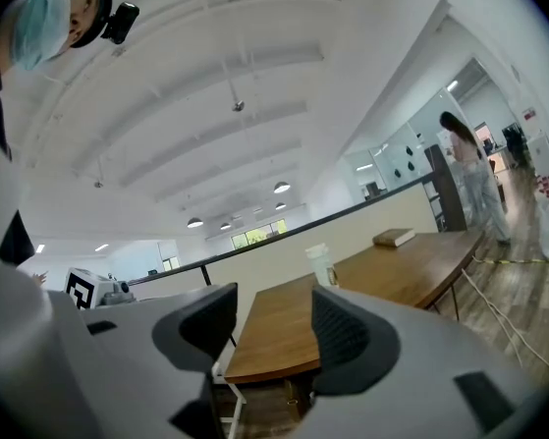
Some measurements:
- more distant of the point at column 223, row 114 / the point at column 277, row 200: point at column 277, row 200
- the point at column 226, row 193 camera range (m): 5.57
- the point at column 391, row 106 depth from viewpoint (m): 2.28
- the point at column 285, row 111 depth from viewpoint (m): 3.07
